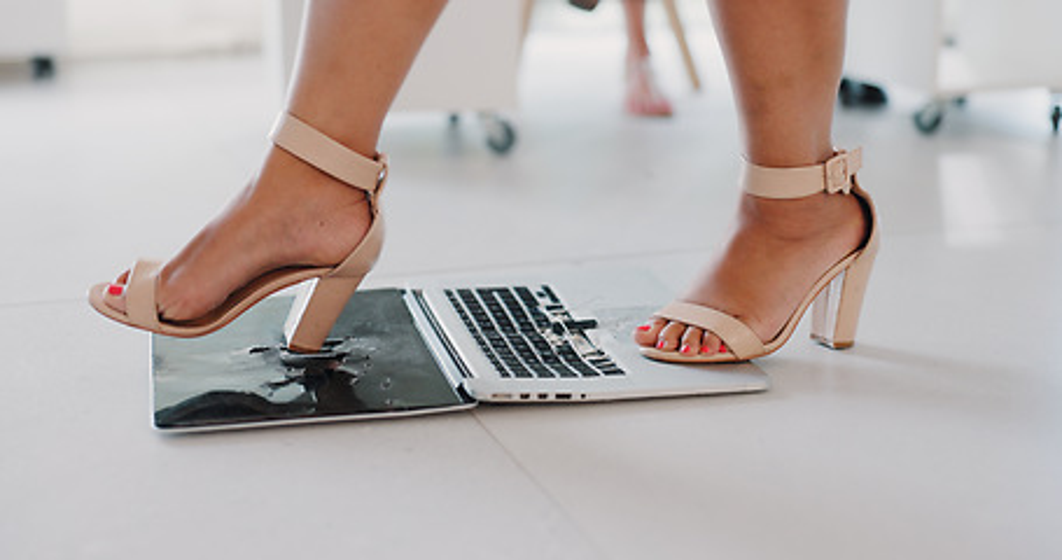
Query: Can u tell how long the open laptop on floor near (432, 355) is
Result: I'd put the open laptop on floor near (432, 355) at 1.5 feet.
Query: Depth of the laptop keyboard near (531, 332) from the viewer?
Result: 5.3 feet from the camera.
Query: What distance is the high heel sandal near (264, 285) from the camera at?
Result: The high heel sandal near (264, 285) sits about 4.9 feet away.
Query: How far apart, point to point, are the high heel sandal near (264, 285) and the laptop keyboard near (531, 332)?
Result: Best guess: 0.7 feet.
